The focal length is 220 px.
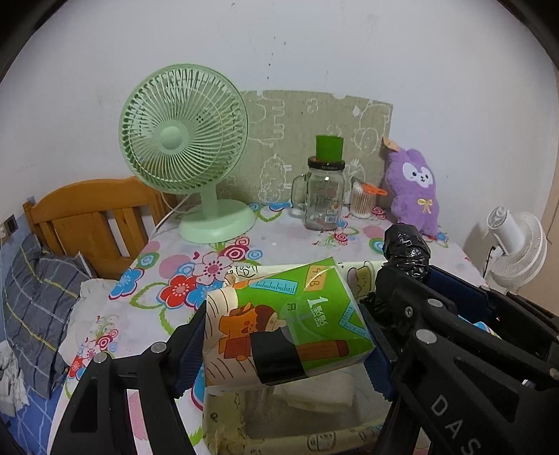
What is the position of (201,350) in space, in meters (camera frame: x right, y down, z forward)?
(-0.034, 0.053, 0.080)

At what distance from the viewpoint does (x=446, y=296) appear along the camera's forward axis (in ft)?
0.315

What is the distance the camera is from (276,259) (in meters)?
0.362

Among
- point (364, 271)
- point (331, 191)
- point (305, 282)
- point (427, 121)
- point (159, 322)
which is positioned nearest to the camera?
point (305, 282)

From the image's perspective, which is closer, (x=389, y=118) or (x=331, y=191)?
(x=331, y=191)

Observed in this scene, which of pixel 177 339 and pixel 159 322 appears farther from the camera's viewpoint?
pixel 159 322

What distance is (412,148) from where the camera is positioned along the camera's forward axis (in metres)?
0.473

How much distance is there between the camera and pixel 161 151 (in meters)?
0.270

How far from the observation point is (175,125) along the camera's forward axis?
0.831 ft

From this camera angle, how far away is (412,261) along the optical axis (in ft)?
0.348

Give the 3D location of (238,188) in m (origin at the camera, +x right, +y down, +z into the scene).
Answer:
(-0.105, -0.099, 0.546)

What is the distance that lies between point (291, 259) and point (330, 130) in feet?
1.044

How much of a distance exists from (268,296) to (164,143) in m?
0.272

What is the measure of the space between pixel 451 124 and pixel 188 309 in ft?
2.439

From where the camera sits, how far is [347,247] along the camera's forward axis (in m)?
0.388

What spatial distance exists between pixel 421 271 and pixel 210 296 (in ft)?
0.380

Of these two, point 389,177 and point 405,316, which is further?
point 389,177

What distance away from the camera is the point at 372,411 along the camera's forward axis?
0.142 metres

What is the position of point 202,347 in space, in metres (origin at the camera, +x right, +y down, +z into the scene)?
(-0.034, 0.052, 0.081)

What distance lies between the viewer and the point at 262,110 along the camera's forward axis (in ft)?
1.478

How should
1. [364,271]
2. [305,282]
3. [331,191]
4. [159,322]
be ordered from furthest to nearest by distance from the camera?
[331,191]
[159,322]
[364,271]
[305,282]

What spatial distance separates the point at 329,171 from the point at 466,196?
54.2cm

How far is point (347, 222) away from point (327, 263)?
0.386 m
